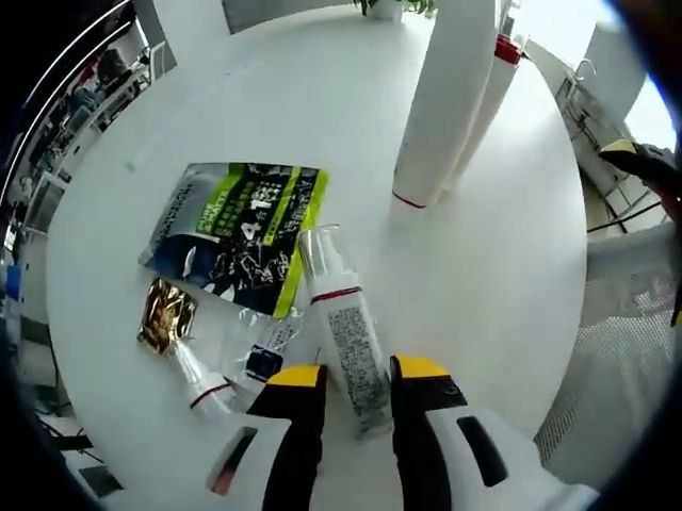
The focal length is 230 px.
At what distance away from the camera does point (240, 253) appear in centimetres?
14.9

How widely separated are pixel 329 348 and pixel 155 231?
199mm

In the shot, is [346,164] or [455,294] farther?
[346,164]

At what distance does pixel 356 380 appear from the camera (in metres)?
0.100

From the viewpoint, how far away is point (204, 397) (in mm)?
93

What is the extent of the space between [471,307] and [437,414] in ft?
0.329

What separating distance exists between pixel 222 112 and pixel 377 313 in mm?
307

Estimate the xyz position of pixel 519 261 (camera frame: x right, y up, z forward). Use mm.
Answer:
(144, -5, 146)

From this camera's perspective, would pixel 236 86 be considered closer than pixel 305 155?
No

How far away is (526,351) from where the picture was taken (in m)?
0.121

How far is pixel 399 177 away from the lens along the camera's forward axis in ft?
0.371

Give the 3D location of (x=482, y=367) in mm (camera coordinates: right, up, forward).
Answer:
(95, -78, 121)

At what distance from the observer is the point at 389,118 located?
0.201m

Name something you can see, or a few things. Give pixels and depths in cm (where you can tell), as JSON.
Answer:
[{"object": "small clear tube", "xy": [200, 374]}, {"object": "crinkled gold sachet", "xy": [163, 316], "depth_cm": 13.4}, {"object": "white pump bottle", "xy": [352, 339], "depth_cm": 10.7}, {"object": "tall white tube", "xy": [442, 101], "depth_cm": 5.9}, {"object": "counter", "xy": [266, 96], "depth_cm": 22.8}]

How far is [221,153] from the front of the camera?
19.2cm

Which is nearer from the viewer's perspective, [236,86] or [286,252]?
[286,252]

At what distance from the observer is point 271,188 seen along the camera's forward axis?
0.168 metres

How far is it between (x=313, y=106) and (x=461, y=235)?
203mm
